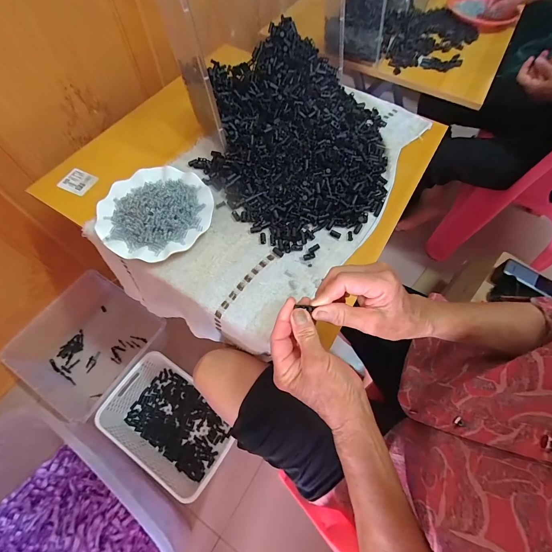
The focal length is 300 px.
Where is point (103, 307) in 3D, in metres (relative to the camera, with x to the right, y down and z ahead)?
(-0.541, 0.096, 0.938)

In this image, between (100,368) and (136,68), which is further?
(100,368)

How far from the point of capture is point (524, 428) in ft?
0.81

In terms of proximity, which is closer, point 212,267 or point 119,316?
point 212,267

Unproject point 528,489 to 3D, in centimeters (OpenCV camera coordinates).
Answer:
(18.2, 15.4, 21.8)

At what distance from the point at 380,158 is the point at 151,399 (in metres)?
0.83

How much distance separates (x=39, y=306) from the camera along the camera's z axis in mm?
793

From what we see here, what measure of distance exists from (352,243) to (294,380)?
26.9cm

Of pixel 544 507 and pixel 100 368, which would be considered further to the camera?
pixel 100 368

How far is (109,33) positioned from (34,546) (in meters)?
1.05

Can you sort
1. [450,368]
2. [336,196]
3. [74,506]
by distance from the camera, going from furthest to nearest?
[74,506], [336,196], [450,368]

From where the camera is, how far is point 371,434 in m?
0.29

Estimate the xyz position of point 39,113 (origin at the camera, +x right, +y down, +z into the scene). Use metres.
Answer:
(-0.452, -0.312, 0.565)

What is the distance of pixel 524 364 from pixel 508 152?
2.186ft

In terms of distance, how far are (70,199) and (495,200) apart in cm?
100.5

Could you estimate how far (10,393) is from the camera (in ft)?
2.75

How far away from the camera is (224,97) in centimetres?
54.3

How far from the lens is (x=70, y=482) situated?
69.8 centimetres

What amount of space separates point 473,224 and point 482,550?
2.884 feet

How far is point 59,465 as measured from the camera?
2.419 ft

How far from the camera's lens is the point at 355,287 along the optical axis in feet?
1.00

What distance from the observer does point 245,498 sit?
769 mm

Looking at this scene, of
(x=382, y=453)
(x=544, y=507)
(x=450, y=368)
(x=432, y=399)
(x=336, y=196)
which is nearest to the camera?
(x=544, y=507)
